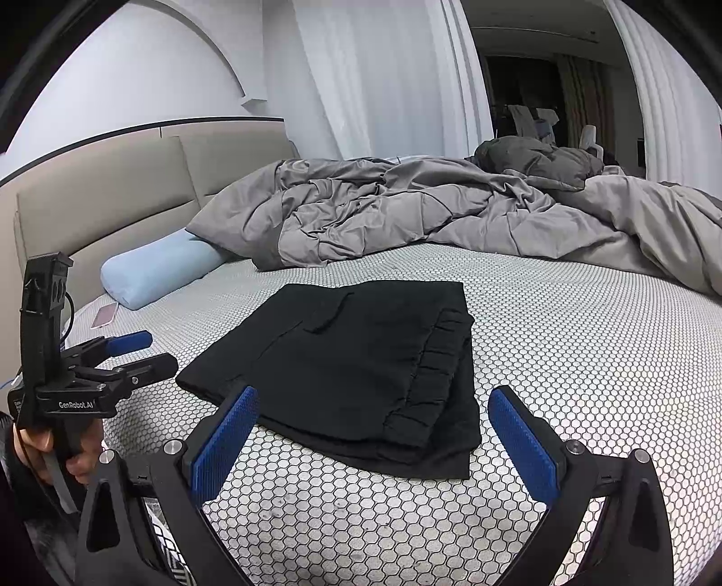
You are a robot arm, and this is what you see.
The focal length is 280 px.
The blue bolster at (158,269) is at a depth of 69.0 cm.
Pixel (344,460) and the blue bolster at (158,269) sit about 84.7 cm from each other.
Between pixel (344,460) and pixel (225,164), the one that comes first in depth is pixel (344,460).
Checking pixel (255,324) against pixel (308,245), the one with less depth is pixel (255,324).
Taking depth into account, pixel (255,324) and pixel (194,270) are 61.2 cm apart.
